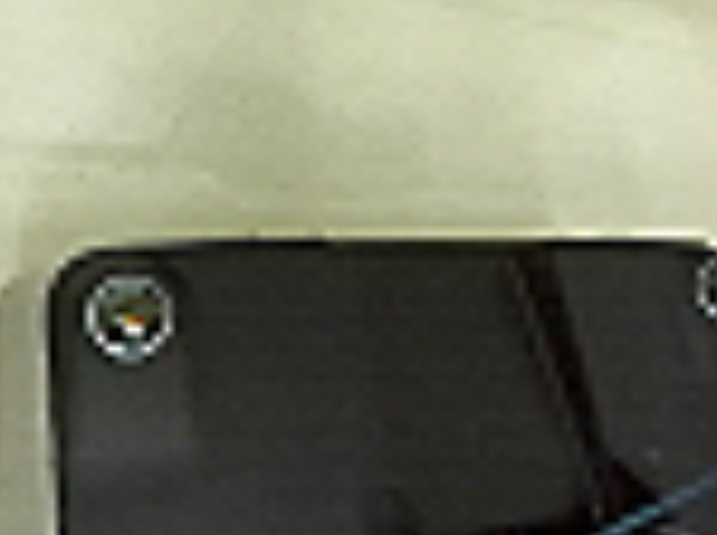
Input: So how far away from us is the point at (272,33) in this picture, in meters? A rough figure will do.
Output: 1.02 meters.
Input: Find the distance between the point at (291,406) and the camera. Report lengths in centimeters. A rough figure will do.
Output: 60 centimeters.
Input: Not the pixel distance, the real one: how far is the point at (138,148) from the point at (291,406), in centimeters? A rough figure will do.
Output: 43 centimeters.
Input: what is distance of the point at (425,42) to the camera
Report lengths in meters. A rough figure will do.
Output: 1.11 meters.
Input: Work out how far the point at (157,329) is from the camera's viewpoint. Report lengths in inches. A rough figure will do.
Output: 23 inches.
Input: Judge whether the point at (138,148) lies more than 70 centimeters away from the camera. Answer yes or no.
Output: Yes.
